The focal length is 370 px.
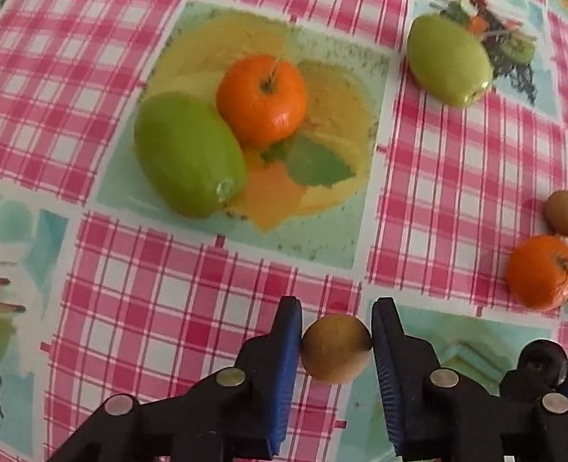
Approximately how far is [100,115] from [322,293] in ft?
0.420

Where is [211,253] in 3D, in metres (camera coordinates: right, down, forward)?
(-0.029, 0.009, 0.147)

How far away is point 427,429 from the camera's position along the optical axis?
2.61 inches

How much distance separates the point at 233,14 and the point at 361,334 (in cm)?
16.3

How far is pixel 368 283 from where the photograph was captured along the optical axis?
0.500 feet

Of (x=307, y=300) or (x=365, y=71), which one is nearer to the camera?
(x=307, y=300)

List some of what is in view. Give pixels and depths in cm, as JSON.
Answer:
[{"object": "small round brown kiwi", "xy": [335, 355], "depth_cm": 11.7}, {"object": "pink checked tablecloth", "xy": [96, 62], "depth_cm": 15.5}]

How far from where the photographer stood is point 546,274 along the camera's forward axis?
0.438 ft

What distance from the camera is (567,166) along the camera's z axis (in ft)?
0.589

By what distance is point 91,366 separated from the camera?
13.2cm

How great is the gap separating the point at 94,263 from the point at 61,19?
13.9cm

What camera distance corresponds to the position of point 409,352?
0.088m

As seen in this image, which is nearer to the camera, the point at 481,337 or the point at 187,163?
the point at 187,163

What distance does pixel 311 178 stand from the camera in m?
0.158

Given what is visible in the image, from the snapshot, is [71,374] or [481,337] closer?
[71,374]

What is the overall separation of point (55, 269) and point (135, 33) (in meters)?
0.119

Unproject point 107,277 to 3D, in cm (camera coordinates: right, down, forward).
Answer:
(-7.3, 1.9, 14.0)

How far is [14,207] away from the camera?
138mm
